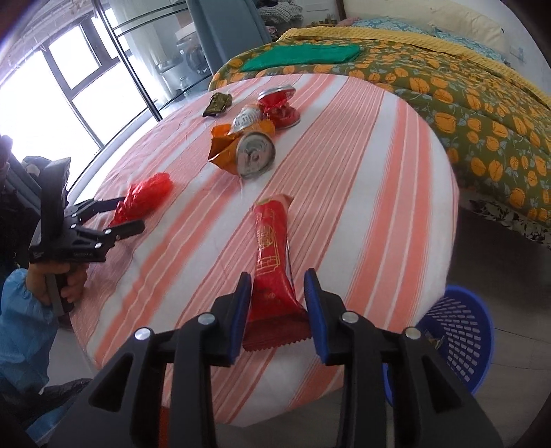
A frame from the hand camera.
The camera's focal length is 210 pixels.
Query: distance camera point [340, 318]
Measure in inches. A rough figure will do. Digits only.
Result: 3
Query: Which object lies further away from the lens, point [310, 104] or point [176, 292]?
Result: point [310, 104]
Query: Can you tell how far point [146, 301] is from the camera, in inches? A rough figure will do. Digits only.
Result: 7
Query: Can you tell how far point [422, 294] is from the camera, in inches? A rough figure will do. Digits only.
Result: 5
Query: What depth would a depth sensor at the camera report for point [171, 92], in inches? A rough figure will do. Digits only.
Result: 93
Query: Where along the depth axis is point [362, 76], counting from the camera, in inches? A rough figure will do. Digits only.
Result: 14
